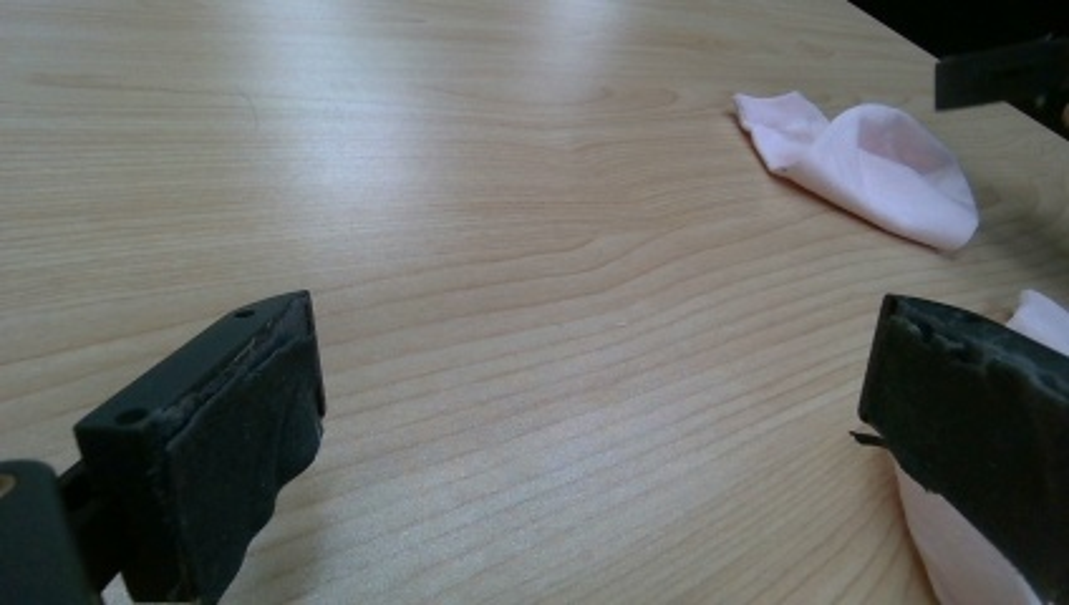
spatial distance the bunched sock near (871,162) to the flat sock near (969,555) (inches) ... 8
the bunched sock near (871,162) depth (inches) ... 10
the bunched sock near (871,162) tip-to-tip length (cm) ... 12
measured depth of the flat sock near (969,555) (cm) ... 11
